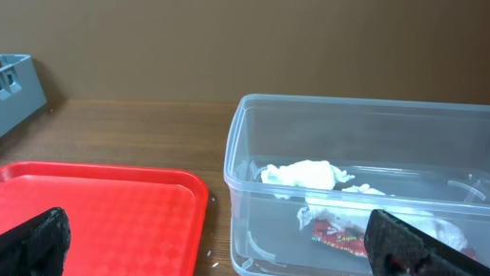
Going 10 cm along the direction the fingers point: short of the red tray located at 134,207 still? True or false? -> true
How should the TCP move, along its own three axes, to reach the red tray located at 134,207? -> 3.9 in to the left, 7.2 in down and 8.2 in forward
